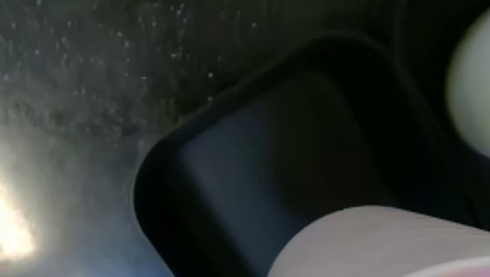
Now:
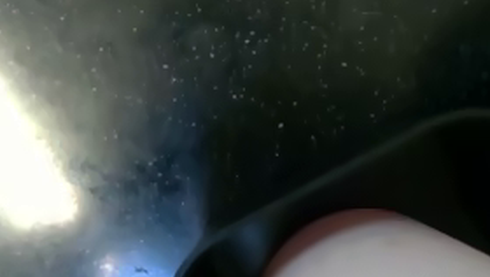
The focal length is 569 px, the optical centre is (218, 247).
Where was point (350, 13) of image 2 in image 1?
out of view
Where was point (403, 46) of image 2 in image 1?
[296, 10]
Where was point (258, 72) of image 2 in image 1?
[189, 35]
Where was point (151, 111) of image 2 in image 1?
[110, 69]
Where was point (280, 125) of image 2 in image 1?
[210, 75]
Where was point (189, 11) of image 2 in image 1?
out of view
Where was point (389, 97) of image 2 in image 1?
[290, 49]
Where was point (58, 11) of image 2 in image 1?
out of view
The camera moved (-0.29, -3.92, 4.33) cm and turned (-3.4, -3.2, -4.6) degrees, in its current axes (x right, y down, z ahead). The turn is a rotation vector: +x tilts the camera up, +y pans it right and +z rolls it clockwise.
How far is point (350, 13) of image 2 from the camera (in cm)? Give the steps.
In image 1: out of view, so can't triangulate
Depth by eye ≈ 14.4 cm
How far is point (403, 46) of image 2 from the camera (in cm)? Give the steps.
In image 1: (296, 10)
Lens distortion: small
Without the rotation = (296, 10) rotated by (3.4, 3.2, 4.6) degrees = (352, -25)
Parallax in y = -25 - 46 = -71 px
Pixels from centre = -25 - 247 = -272 px
Depth = (focal length × move down - pixels from centre × move ahead) / parallax = (569 × (-3.92) - (-272) × 4.33) / (-71) = (-2230.48 - (-1177.76)) / (-71) = -1052.72 / (-71) = 14.8 cm
